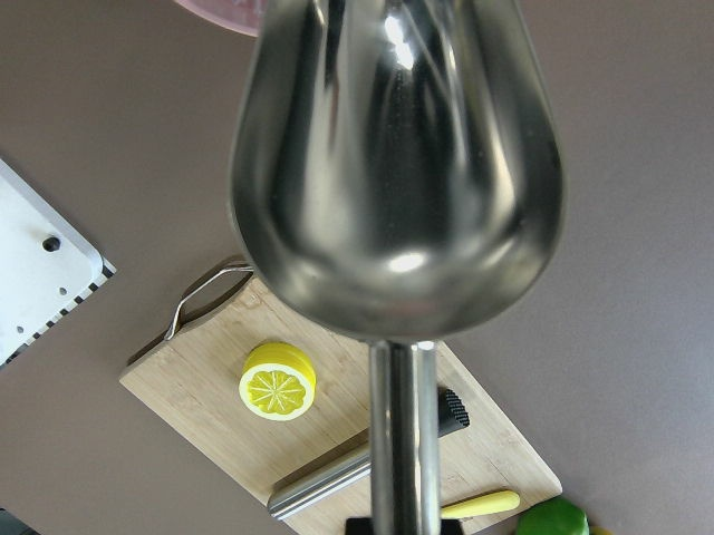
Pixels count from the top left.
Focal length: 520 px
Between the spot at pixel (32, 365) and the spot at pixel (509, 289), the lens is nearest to the spot at pixel (509, 289).
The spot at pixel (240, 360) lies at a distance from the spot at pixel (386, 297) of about 33 cm.
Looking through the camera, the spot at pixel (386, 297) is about 11 cm away.
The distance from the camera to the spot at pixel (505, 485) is 46 cm.
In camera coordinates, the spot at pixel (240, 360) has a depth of 42 cm.
